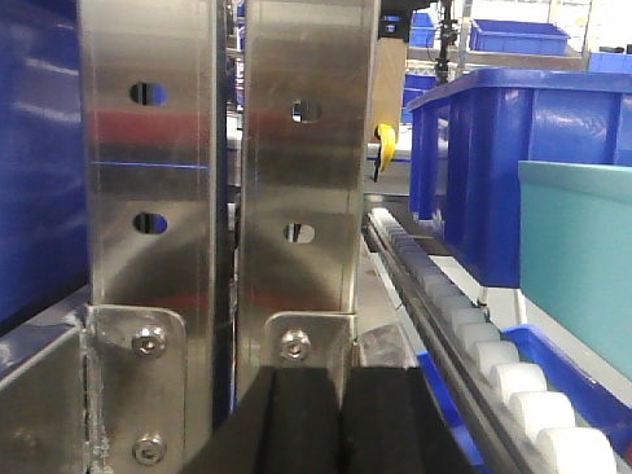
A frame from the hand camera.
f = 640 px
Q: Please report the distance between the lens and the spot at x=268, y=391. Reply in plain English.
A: 108 mm.
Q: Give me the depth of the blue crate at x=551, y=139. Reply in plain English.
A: Roughly 482 mm.
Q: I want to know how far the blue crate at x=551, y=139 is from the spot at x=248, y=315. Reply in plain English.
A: ~315 mm
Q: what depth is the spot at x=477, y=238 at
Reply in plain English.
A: Approximately 535 mm.
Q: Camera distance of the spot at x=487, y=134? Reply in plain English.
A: Close to 507 mm.
